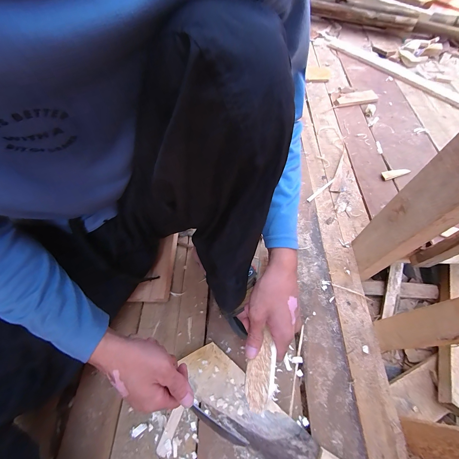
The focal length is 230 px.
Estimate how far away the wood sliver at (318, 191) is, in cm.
71.1
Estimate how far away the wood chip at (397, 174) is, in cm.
72.5
